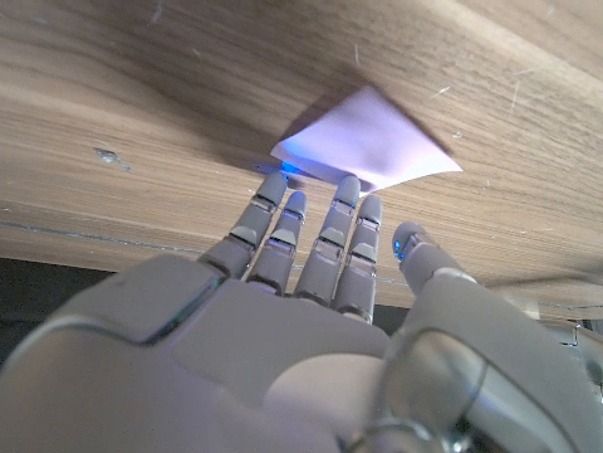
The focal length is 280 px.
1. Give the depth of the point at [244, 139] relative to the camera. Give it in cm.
15.4 centimeters
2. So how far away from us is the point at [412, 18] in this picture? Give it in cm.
8.5 centimeters
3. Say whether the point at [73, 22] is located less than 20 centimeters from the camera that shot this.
Yes
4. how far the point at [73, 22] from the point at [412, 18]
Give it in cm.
11.5 centimeters
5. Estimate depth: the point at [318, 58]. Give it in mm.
103 millimeters
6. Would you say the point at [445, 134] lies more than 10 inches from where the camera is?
No
